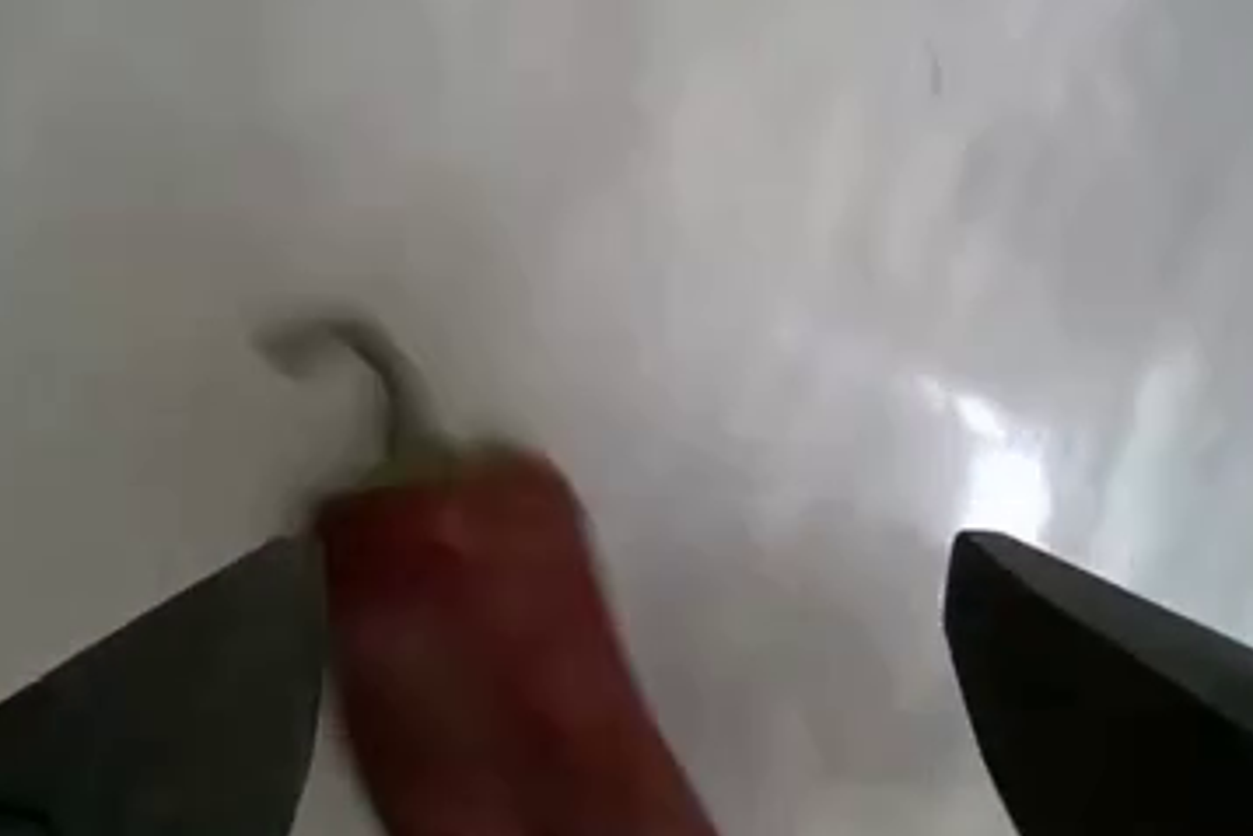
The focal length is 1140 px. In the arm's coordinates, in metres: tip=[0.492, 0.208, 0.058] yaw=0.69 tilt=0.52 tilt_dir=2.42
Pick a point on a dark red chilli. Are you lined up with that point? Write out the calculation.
Dark red chilli: pixel (509, 697)
Where the gripper would land: (636, 579)
Error right in the image ~ -0.015 m
Error up in the image ~ -0.014 m
Image right, in the arm's axes = (cos(yaw), sin(yaw)) = (cos(0.69), sin(0.69)) = (0.771, 0.637)
Image up, in the arm's axes = (-sin(yaw), cos(yaw)) = (-0.637, 0.771)
Move = error right * image right + error up * image up = -0.015 * (0.771, 0.637) + (-0.014) * (-0.637, 0.771) = (-0.003, -0.020) m
Target = tip + move = (0.492, 0.208) + (-0.003, -0.020) = (0.489, 0.188) m
Length of the move = sqrt((-0.003)**2 + (-0.020)**2) = 0.02022 m
Lined up (within 0.02 m)? 0.02022 >= 0.02, so no
